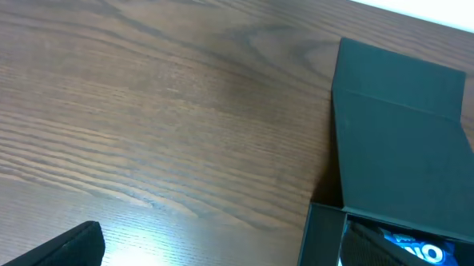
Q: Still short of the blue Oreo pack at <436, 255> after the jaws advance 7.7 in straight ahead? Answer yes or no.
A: no
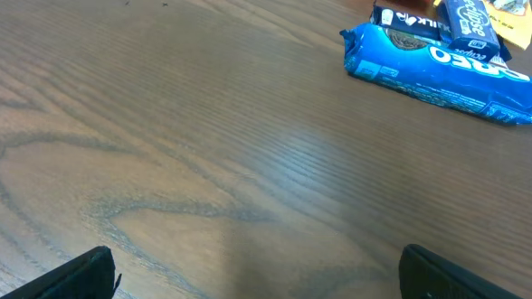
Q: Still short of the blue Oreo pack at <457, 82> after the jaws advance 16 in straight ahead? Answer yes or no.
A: no
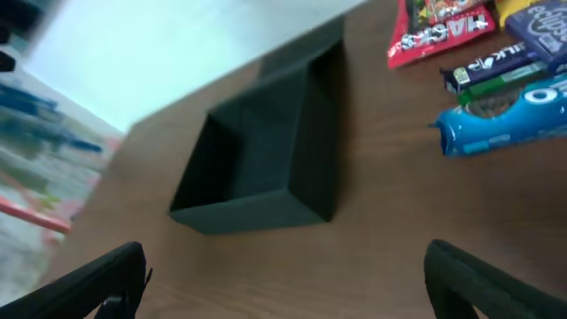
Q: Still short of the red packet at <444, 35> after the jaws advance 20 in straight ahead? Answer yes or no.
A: no
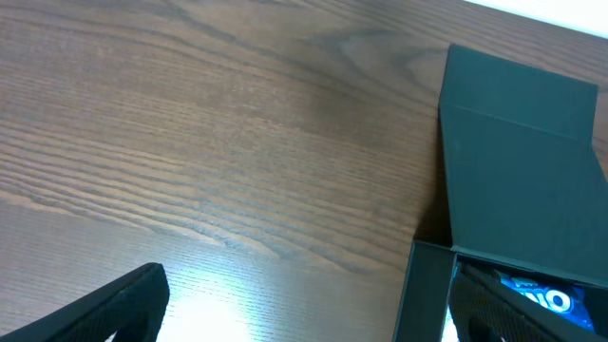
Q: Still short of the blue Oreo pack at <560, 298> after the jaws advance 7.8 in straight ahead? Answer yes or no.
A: no
